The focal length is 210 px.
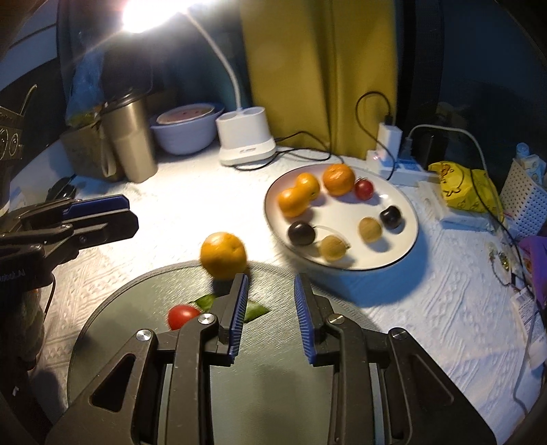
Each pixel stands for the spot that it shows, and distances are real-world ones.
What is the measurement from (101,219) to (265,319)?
14.3cm

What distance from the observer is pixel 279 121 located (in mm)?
375

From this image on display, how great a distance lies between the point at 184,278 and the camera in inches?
7.63

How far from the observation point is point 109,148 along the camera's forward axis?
0.906ft

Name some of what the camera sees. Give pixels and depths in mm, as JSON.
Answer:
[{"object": "white plate", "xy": [406, 247], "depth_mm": 177}, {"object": "dark plate", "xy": [112, 308], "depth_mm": 162}]

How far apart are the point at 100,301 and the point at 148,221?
12.9 cm

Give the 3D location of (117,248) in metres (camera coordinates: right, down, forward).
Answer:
(-0.200, 0.032, 0.222)

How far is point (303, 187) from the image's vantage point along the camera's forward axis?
9.85 inches

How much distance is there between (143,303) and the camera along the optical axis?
170mm

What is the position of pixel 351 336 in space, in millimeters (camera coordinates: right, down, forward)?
(31, 43, 68)

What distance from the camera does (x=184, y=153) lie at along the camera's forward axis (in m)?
0.383

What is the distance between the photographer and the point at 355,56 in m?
0.230

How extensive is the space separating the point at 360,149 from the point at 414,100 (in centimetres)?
15.7

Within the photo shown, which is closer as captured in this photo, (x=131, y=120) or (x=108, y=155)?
(x=131, y=120)

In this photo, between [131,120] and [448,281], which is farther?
[131,120]

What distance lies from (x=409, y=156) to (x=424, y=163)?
3.7cm

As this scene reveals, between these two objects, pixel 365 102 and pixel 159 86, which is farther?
pixel 159 86

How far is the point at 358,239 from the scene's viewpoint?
0.217 metres
